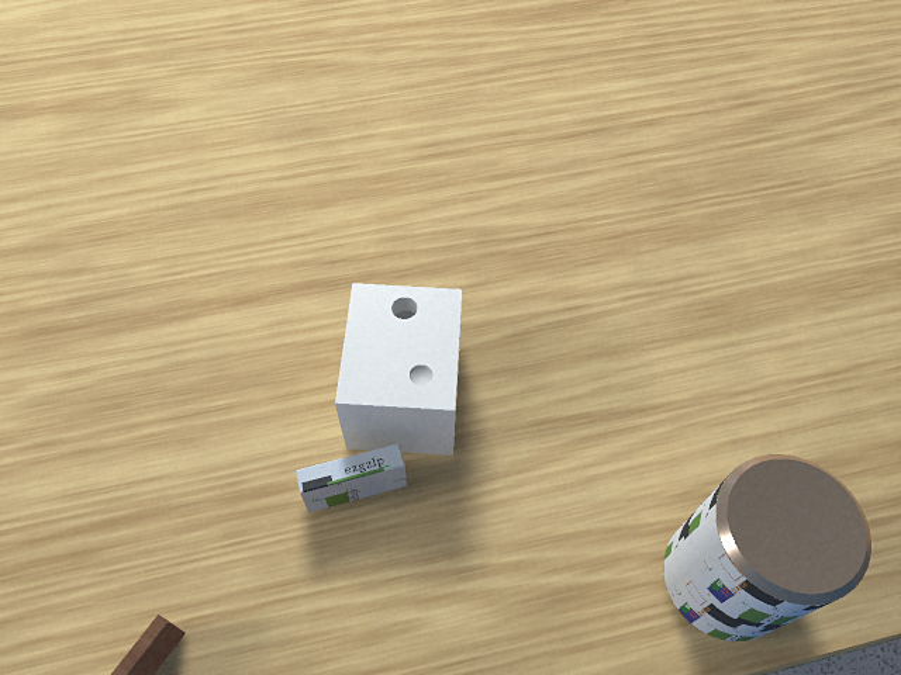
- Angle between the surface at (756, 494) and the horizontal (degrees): 0
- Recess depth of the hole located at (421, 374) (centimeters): 0.4
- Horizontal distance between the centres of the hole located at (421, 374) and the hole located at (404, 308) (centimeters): 4.8
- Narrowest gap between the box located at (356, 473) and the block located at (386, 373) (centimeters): 0.9
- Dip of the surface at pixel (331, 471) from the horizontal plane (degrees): 0
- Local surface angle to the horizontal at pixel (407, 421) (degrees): 90
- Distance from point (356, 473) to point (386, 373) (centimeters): 6.1
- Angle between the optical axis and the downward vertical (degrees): 30
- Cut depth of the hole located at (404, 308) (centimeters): 1.6
